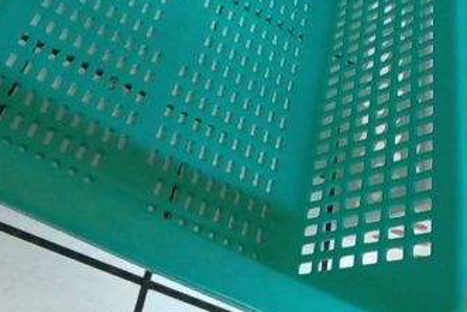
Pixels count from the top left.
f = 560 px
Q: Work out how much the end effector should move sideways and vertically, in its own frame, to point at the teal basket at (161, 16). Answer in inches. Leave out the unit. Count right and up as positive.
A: -0.7, -2.0
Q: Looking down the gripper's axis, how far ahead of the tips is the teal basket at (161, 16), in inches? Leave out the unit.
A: 10.4
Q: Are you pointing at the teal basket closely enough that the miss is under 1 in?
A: no
